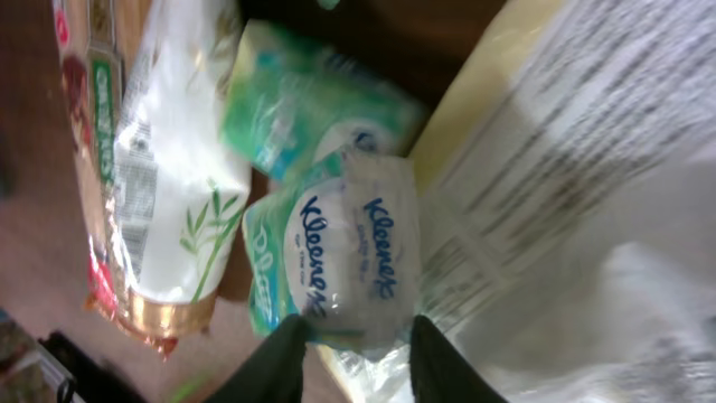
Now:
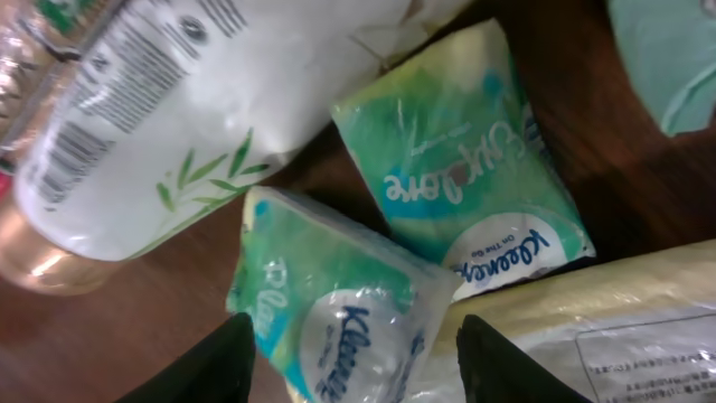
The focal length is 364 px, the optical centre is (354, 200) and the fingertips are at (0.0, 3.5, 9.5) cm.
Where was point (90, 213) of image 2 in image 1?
[156, 274]
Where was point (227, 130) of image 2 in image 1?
[196, 186]
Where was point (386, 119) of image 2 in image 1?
[236, 122]
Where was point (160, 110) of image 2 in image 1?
[157, 196]
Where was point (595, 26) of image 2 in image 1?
out of view
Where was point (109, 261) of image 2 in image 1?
[185, 303]
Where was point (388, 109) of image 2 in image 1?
[234, 115]
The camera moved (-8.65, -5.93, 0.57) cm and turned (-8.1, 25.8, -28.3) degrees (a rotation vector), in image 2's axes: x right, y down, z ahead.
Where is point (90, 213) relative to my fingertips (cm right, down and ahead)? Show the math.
Match in image 1: (156, 274)
Lens distortion: small
With the camera's turn undone = (156, 274) rotated by (8.1, -25.8, 28.3) degrees = (-152, 37)
Parallax in x = -152 − 90 = -242 px
Pixels from centre = -152 − 354 = -506 px
Depth = (focal length × move right − pixels from centre × move ahead) ÷ parallax = (364 × (-8.65) − (-506) × 0.57) ÷ (-242) = (-3148.6 − (-288.42)) ÷ (-242) = -2860.18 ÷ (-242) = 11.8 cm
Right of the camera = (x − centre x) × depth ÷ focal length = (90 − 354) × 11.8 ÷ 364 = -8.6 cm
Down from the camera = (y − centre y) × depth ÷ focal length = (213 − 200) × 11.8 ÷ 364 = 0.4 cm
Offset = (right, down, depth) − fingertips = (-8.6, 0.4, 11.8) − (0.0, 3.5, 9.5) = (-8.6, -3.1, 2.3) cm
Would closing now pinch that exact spot? no
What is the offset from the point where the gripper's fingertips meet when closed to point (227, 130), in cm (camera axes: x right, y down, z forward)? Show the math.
Match in image 1: (196, 186)
Lens distortion: small
With the camera's turn undone = (196, 186) rotated by (8.1, -25.8, 28.3) degrees = (-14, -38)
Parallax in x = -14 − 227 = -241 px
Pixels from centre = -14 − 354 = -368 px
Depth = (focal length × move right − pixels from centre × move ahead) ÷ parallax = (364 × (-8.65) − (-368) × 0.57) ÷ (-241) = (-3148.6 − (-209.76)) ÷ (-241) = -2938.84 ÷ (-241) = 12.2 cm
Right of the camera = (x − centre x) × depth ÷ focal length = (227 − 354) × 12.2 ÷ 364 = -4.3 cm
Down from the camera = (y − centre y) × depth ÷ focal length = (130 − 200) × 12.2 ÷ 364 = -2.3 cm
Offset = (right, down, depth) − fingertips = (-4.3, -2.3, 12.2) − (0.0, 3.5, 9.5) = (-4.3, -5.8, 2.7) cm
Would closing now pinch that exact spot? no
